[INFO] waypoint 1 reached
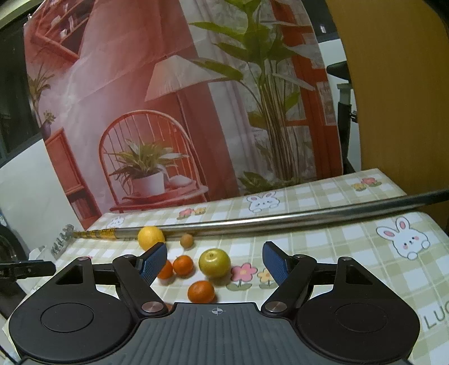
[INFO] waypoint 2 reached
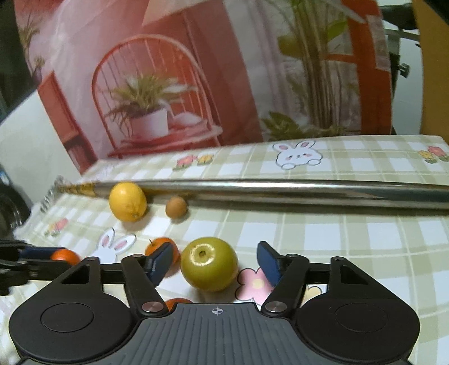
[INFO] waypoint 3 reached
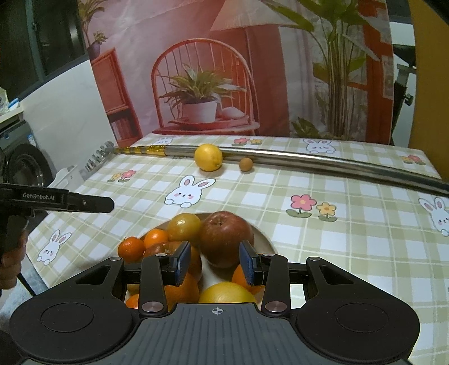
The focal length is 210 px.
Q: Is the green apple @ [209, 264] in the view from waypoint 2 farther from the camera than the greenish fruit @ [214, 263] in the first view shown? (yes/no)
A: no
